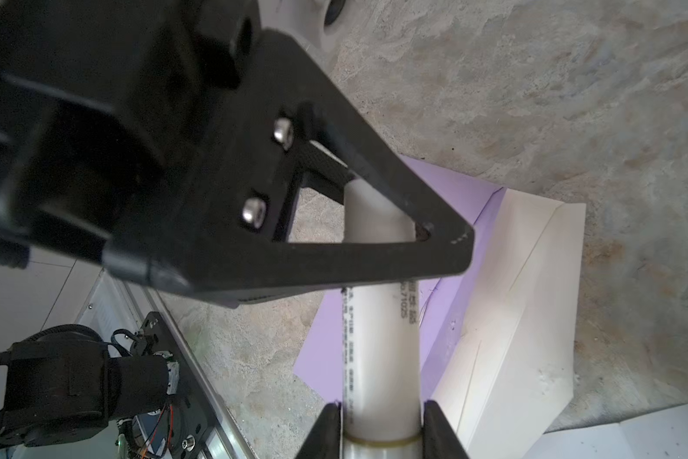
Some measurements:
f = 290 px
In the camera image, does the lilac paper envelope @ x=472, y=195 fail to be on the gripper's right?
Answer: no
Ranking the objects by how close they appear to the image's bottom edge, closest first, does the white plastic glue-stick tube @ x=382, y=403 rank above the lilac paper envelope @ x=472, y=195?
Answer: yes
When the gripper slides sideways to push the lilac paper envelope @ x=472, y=195, which side of the gripper leads, right or left, from the camera's view?
Answer: right
Would the white plastic glue-stick tube @ x=382, y=403 need a longer hook than the lilac paper envelope @ x=472, y=195 to pull it in to the camera?
Answer: no
